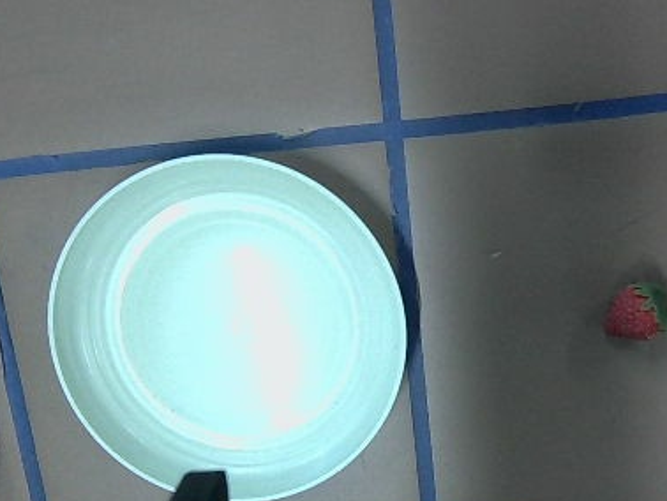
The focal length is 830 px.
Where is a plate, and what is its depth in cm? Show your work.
Pixel: (228, 321)
Edges: (50, 291), (403, 361)
Apparent size = sqrt((403 - 50)^2 + (361 - 291)^2) = 360 px
Real size ≈ 19.4 cm
Distance from the camera = focal length * real size / apparent size = 830 * 19.4 / 360 = 44.7 cm
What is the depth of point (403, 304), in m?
0.441
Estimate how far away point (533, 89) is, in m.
0.434
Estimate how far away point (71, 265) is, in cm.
44.3
